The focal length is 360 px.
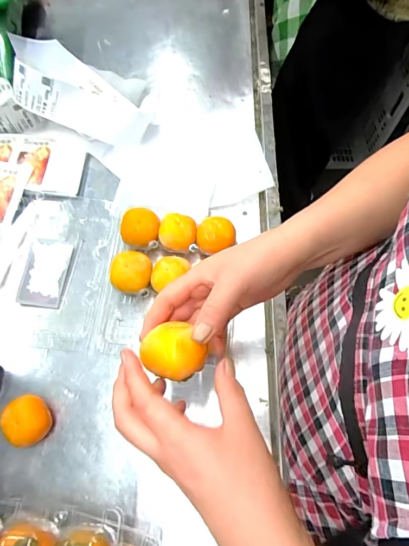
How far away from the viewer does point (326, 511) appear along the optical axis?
30.5cm

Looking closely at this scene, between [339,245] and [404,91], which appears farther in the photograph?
[404,91]

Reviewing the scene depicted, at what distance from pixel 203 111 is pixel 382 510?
62.6cm

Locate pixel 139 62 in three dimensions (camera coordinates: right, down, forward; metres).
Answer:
(-0.126, -0.405, 0.698)

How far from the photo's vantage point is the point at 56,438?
1.449 feet

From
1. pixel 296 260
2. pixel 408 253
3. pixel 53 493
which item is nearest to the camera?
pixel 408 253

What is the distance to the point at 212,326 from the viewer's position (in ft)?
0.945

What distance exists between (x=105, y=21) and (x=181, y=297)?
2.288ft

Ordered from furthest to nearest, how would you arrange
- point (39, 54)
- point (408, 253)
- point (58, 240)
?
point (39, 54)
point (58, 240)
point (408, 253)

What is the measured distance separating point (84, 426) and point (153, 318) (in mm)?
219

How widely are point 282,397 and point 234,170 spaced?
0.365 m

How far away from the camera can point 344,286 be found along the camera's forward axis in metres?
0.335

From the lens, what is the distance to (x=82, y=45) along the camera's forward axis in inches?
27.96

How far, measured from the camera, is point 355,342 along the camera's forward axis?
28.0 centimetres

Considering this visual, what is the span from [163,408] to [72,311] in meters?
0.301

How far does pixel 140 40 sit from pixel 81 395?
66.8 cm

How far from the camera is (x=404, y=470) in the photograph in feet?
0.543

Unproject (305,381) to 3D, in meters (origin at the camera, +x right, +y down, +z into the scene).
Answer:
(0.093, 0.100, 0.334)

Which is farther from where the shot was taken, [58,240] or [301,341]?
[58,240]

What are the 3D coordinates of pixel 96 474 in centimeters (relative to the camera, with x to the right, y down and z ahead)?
(-12.6, 23.5, 42.4)

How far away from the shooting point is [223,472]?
0.228 metres

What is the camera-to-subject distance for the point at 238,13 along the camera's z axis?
775 mm
